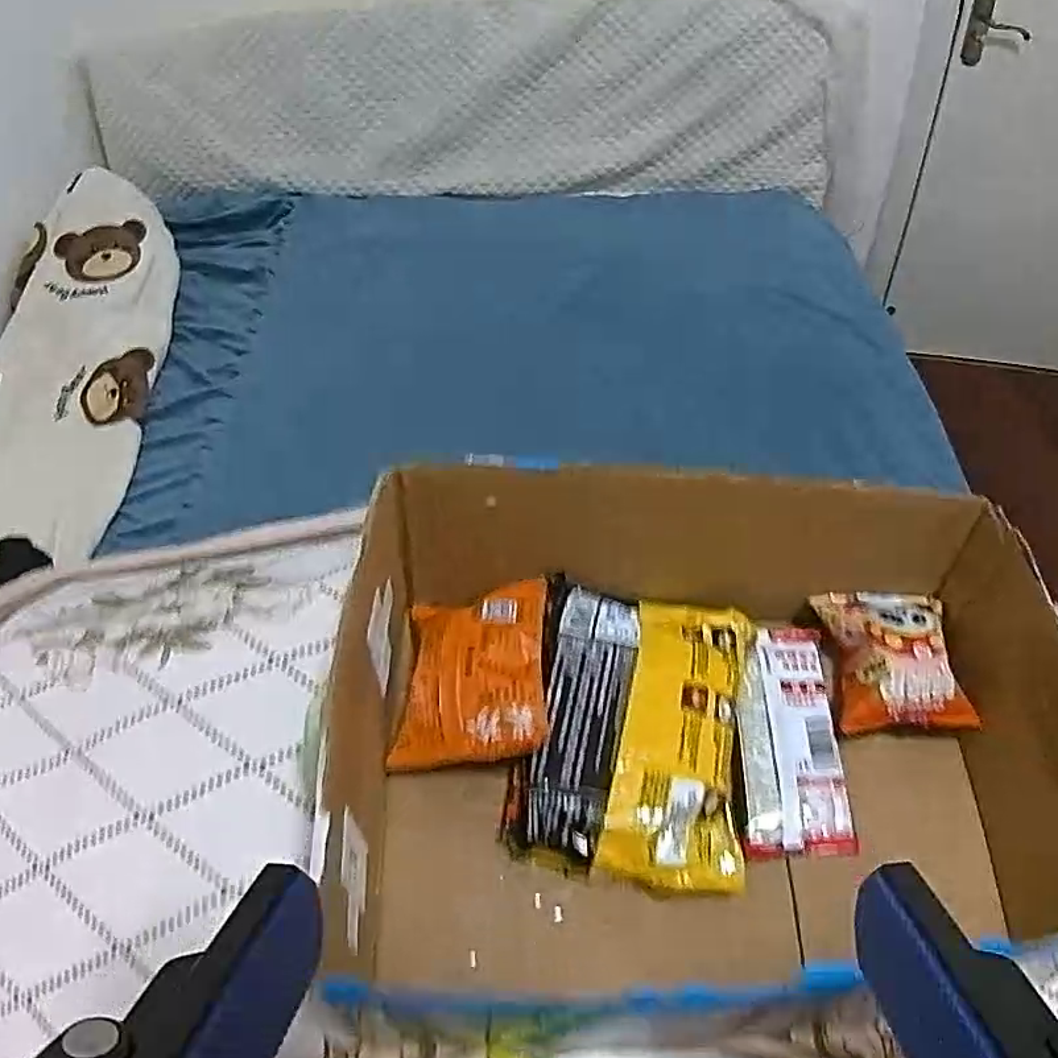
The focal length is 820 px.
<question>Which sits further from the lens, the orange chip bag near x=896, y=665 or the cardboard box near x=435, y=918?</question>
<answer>the orange chip bag</answer>
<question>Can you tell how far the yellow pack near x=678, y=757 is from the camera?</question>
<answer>about 36.5 centimetres</answer>
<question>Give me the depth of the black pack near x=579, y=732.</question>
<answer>about 36.9 centimetres</answer>
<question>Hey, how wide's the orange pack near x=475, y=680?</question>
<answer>about 6.3 centimetres</answer>
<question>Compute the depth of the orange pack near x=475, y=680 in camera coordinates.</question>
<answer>about 37.3 centimetres</answer>
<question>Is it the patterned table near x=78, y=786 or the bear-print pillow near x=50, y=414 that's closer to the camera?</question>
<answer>the patterned table</answer>
